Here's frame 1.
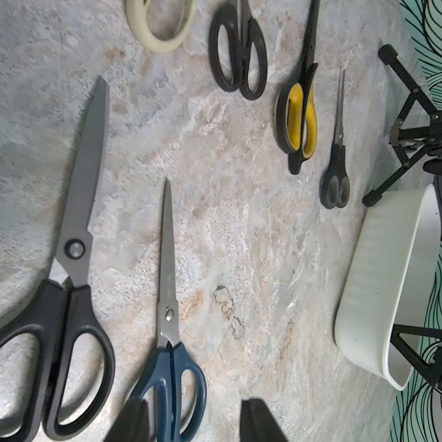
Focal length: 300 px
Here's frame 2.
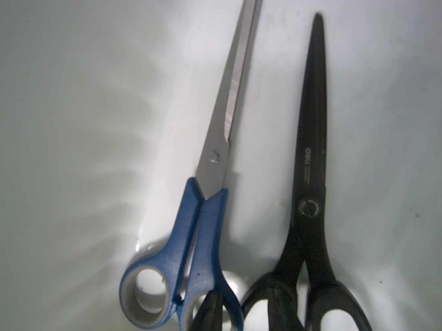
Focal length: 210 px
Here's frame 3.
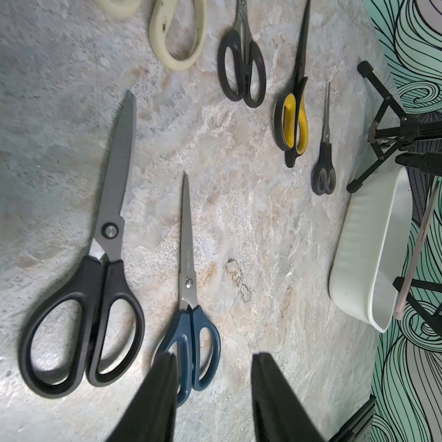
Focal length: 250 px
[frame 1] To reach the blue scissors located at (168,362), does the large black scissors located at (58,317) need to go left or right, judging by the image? right
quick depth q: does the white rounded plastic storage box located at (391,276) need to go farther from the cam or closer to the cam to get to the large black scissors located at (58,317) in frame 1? closer
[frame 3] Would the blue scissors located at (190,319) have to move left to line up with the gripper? no
